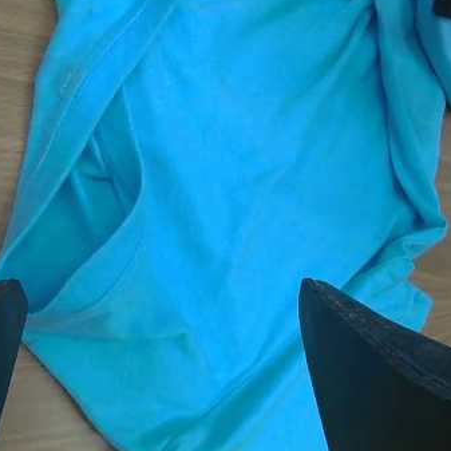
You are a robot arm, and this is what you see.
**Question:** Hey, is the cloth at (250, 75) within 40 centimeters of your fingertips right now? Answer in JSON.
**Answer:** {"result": true}

